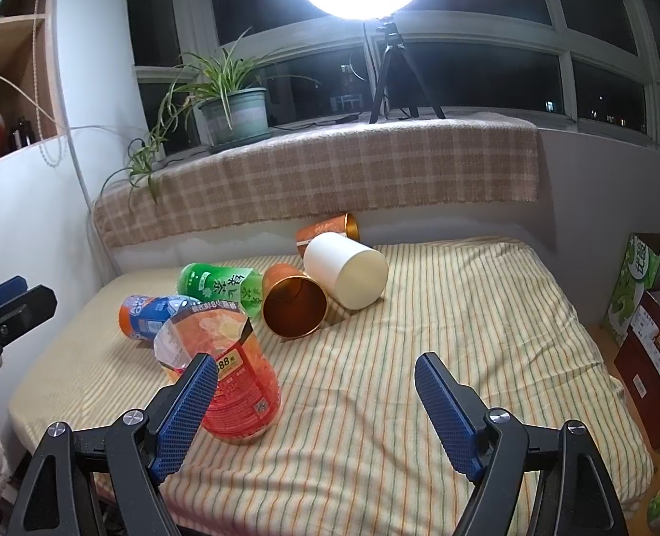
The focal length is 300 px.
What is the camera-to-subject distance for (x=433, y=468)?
169 mm

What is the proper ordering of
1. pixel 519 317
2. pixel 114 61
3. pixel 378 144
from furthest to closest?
1. pixel 114 61
2. pixel 378 144
3. pixel 519 317

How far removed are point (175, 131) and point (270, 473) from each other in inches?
49.71

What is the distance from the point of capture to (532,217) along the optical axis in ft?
1.43

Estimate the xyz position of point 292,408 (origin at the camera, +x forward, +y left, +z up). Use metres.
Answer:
(0.244, 0.032, -0.126)

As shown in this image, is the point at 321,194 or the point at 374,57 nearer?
the point at 321,194

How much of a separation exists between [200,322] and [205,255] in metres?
0.40

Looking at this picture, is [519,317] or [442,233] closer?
[519,317]

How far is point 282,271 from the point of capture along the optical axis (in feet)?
1.10

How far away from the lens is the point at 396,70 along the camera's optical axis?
961 millimetres

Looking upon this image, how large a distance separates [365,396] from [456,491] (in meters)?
0.12

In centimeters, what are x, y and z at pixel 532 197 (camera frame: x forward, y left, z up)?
(39.5, -33.2, 11.7)

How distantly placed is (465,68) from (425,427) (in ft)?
4.11

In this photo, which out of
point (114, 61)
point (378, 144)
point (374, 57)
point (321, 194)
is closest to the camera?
point (378, 144)

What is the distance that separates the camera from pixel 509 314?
0.947 feet

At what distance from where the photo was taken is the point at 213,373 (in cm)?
10.7

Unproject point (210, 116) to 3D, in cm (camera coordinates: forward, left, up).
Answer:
(52.3, 24.3, 31.7)

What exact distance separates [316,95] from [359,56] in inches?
9.77

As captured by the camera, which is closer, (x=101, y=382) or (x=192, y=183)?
(x=101, y=382)

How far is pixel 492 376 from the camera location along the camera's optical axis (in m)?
0.23

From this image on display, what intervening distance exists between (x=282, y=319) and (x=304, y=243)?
14.7 centimetres

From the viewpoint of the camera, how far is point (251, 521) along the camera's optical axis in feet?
0.49

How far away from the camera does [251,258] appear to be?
53.0 centimetres
